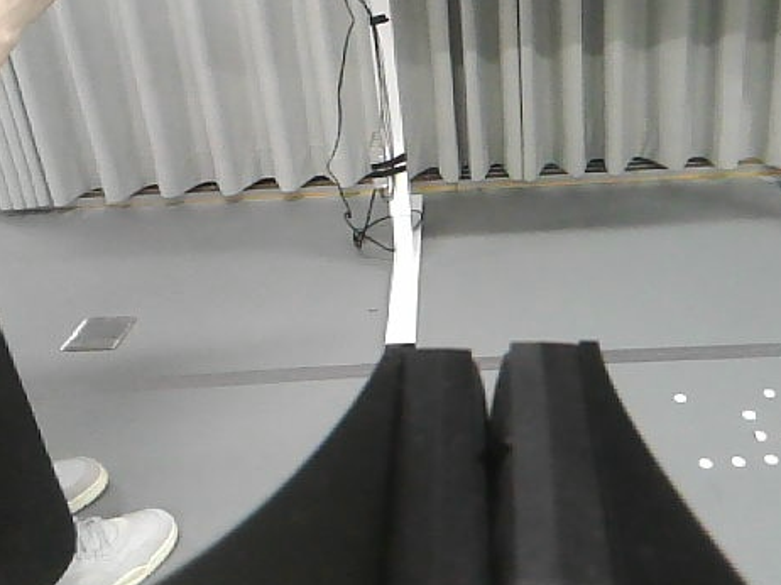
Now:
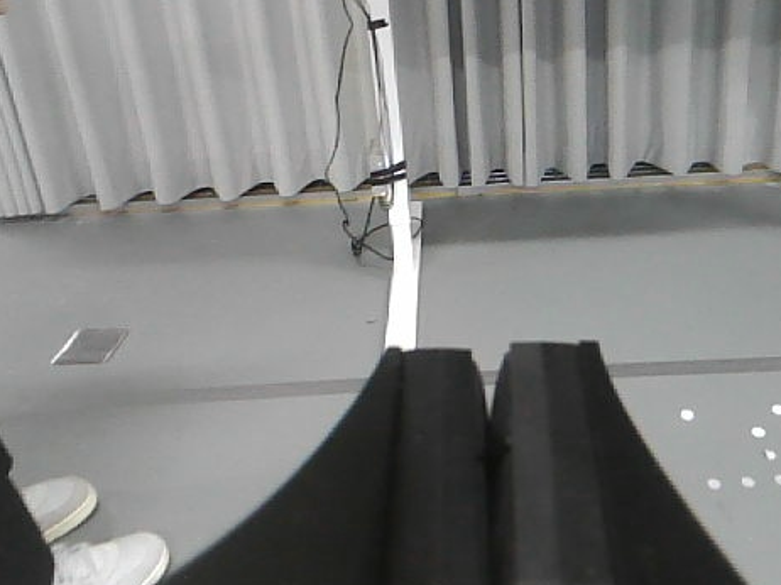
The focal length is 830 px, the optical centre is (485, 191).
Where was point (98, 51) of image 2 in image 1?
[105, 47]
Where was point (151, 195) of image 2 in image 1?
[156, 188]
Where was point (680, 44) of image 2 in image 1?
[676, 40]
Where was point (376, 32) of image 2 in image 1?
[377, 28]
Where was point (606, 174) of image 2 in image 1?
[603, 169]
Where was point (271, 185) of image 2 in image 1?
[272, 180]
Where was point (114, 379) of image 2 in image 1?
[122, 366]
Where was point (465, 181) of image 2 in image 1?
[465, 176]
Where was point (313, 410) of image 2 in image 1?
[316, 394]
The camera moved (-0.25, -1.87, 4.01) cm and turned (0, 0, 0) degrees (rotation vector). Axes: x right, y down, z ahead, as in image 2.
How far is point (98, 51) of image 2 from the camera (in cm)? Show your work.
Match in image 1: (105, 47)
Lens distortion: small
Without the rotation = (105, 47) rotated by (0, 0, 0) degrees = (105, 47)
Disparity in x = 105 - 98 = 7 px, too small to triangulate
Estimated depth ≈ 214.9 cm
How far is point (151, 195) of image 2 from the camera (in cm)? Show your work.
Match in image 1: (156, 188)
Lens distortion: small
Without the rotation = (156, 188) rotated by (0, 0, 0) degrees = (156, 188)
Disparity in y = 188 - 195 = -7 px, too small to triangulate
Estimated depth ≈ 233.5 cm
